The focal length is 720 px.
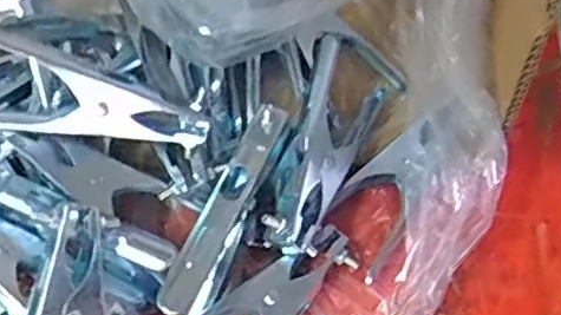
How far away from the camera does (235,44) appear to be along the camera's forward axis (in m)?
0.422

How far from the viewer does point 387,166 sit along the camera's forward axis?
1.516 feet

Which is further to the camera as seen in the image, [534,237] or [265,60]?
[265,60]

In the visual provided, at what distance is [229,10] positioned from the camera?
0.415 m

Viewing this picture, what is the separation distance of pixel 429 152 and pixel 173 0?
0.578 ft

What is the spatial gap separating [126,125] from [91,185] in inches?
1.68

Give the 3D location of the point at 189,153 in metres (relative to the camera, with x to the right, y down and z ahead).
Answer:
(-0.053, -0.002, 0.444)

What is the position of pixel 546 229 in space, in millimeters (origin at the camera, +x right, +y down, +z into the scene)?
(174, 47, 453)

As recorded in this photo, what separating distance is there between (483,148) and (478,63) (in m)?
0.054

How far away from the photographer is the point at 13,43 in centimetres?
41.0

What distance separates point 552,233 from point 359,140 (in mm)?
141

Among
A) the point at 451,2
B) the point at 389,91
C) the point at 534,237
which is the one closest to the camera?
the point at 451,2

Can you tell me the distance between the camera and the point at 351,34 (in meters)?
0.504

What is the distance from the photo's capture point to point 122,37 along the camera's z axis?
1.571 ft

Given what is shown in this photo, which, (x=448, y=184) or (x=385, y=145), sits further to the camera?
(x=385, y=145)

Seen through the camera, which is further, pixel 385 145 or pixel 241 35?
pixel 385 145

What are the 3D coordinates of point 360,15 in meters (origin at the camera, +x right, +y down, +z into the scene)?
(0.059, -0.102, 0.525)

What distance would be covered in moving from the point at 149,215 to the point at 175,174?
1.83 inches

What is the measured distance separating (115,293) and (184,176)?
0.082 meters

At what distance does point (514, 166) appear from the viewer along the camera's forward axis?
1.527ft

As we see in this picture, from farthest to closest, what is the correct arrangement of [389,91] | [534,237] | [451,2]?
1. [389,91]
2. [534,237]
3. [451,2]

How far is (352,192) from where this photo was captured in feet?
1.564

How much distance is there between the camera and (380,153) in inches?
18.46
